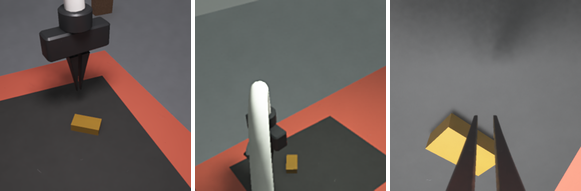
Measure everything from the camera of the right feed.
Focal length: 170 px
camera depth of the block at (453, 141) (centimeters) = 16.9
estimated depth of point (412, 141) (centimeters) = 19.7
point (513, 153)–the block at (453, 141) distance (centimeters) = 8.5
